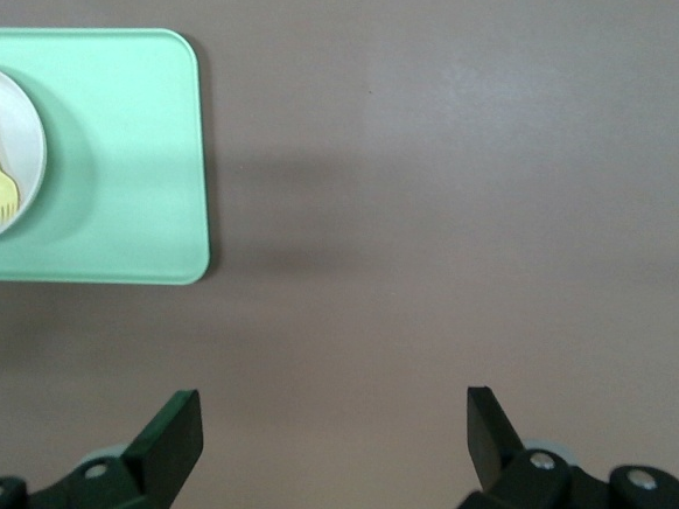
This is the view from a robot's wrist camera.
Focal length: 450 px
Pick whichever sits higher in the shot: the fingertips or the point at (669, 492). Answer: the fingertips
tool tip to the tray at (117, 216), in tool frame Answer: left 0.259 metres, then up 0.037 metres, then forward 0.340 metres
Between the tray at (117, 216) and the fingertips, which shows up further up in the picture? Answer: the tray at (117, 216)
